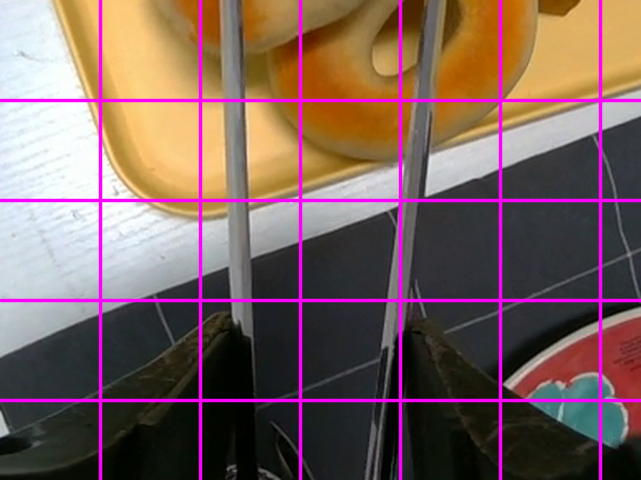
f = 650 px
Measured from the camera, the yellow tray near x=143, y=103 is 25.0 cm away.
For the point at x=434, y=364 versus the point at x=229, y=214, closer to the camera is the point at x=434, y=364.
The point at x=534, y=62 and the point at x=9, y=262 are 22.5 cm apart.
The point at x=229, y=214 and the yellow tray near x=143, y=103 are 5.3 cm apart.
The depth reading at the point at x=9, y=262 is 25.0 cm.
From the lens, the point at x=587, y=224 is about 27.8 cm away.
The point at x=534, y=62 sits 27.0 cm from the camera.
